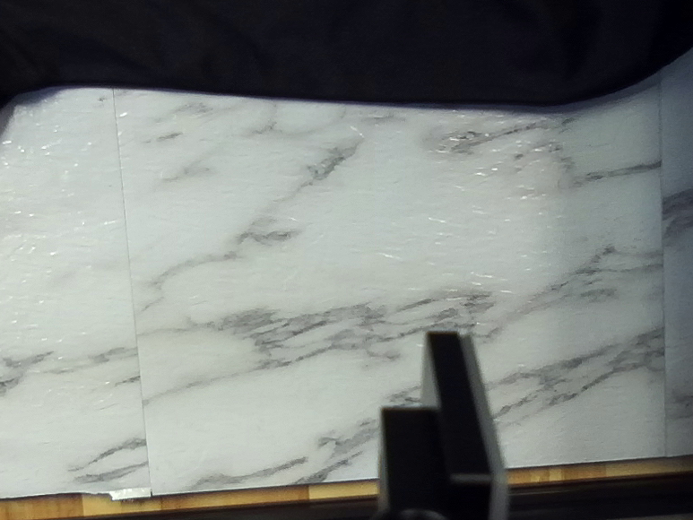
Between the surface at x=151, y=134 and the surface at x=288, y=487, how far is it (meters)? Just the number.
0.218
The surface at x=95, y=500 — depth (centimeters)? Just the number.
54.8
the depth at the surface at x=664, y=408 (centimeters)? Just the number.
56.3
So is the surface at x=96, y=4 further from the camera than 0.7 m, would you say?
no
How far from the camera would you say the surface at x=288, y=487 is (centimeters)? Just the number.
55.4
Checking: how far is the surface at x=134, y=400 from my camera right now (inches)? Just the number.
21.4
